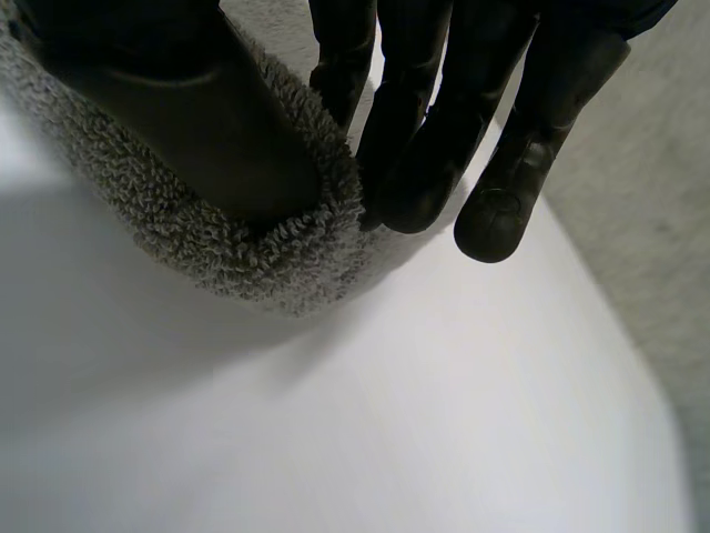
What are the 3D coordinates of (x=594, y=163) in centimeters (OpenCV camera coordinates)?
(33.0, -13.5, 59.0)

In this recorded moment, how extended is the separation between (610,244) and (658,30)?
0.878ft

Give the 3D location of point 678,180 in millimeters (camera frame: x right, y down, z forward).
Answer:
(413, -104, 546)

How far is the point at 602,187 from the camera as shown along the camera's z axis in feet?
1.942

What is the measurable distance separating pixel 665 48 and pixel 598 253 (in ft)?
0.861

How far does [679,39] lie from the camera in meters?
0.508

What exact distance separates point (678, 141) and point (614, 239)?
0.141 meters

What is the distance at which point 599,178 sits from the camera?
1.941ft

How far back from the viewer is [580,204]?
613mm

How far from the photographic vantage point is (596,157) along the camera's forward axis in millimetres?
586

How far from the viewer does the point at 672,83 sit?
0.523 metres

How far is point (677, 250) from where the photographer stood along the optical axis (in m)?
0.567

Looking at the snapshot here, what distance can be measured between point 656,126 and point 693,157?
0.058m

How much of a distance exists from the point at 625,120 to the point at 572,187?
102 millimetres

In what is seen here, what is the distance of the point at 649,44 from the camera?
1.719 feet

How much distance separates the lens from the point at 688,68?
1.678 feet

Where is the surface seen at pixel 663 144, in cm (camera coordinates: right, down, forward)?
(39.3, -14.8, 54.4)
